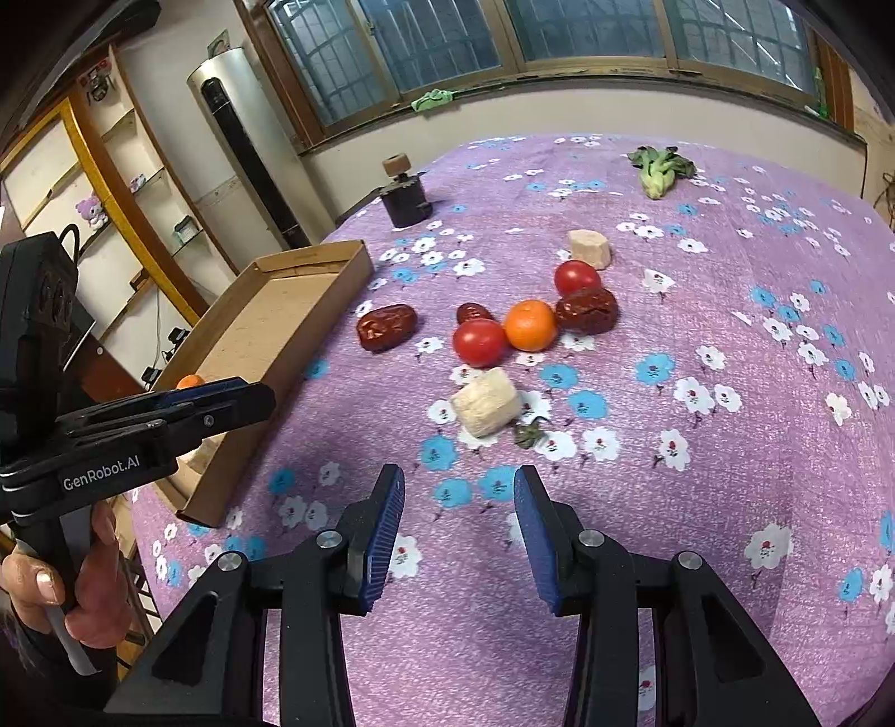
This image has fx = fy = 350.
Suppose the orange fruit at [530, 324] was accidentally set down in the wrinkled brown-red date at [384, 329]'s spot. To return it, should it go right or left in this view?
=> Right
Suppose a tracker confused the two and placed the orange fruit at [530, 324] at the wrinkled brown-red date's location. In the image, is its error toward the right or left?
=> Left
